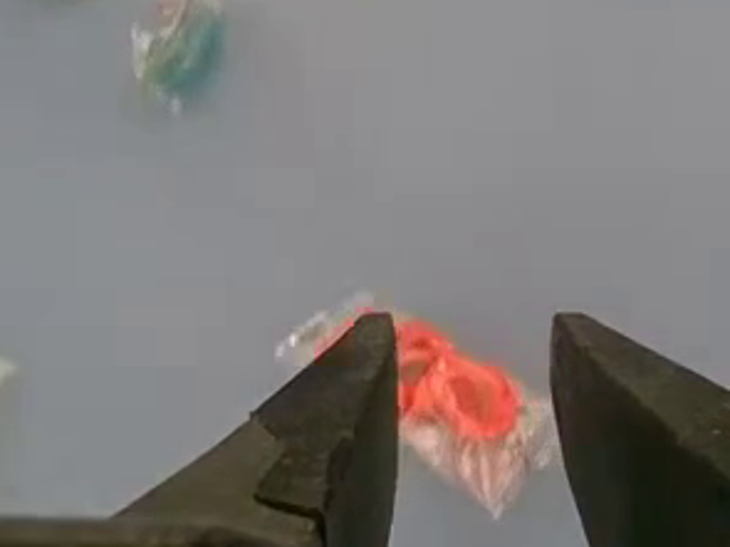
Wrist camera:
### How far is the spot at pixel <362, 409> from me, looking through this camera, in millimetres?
about 77 millimetres

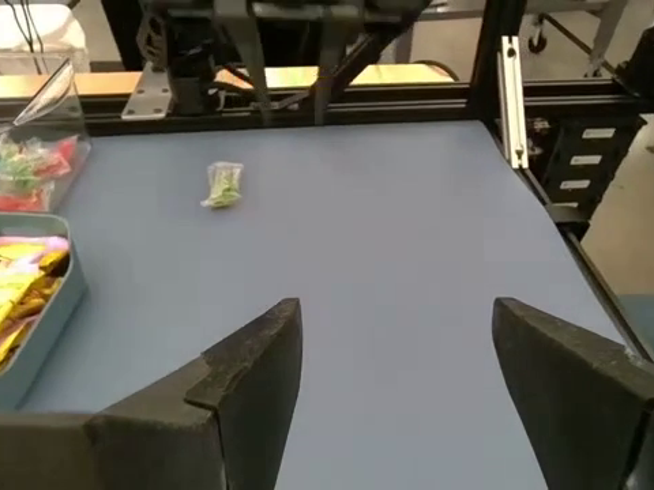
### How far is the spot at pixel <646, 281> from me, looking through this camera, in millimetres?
about 1457 millimetres

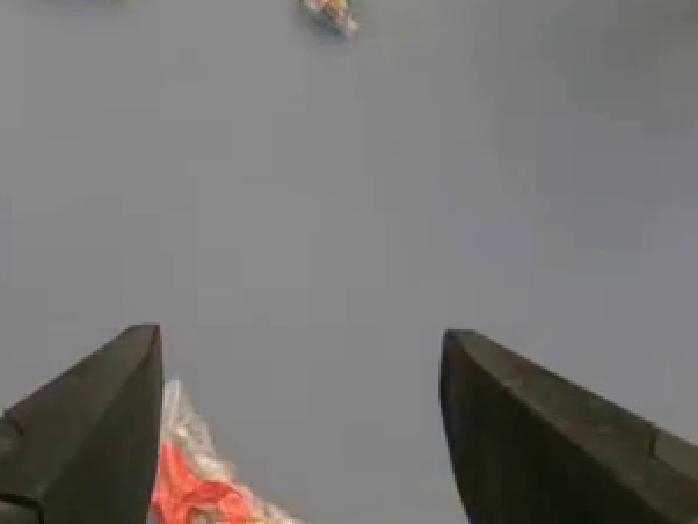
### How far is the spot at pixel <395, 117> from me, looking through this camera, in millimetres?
about 342 millimetres

